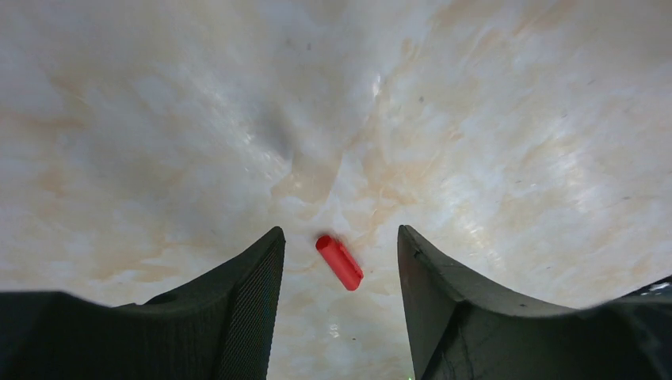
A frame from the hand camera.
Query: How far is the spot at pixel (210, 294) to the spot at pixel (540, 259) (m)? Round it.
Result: The spot at pixel (210, 294) and the spot at pixel (540, 259) sit about 0.23 metres from each other.
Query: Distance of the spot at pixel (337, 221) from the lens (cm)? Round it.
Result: The camera sees the spot at pixel (337, 221) at a depth of 20 centimetres.
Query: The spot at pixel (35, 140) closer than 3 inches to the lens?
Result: no
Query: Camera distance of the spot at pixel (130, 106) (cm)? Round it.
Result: The camera is separated from the spot at pixel (130, 106) by 15 centimetres.
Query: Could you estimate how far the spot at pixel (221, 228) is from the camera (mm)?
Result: Seen from the camera, the spot at pixel (221, 228) lies at a depth of 192 millimetres.
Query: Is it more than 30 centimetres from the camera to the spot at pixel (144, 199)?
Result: no
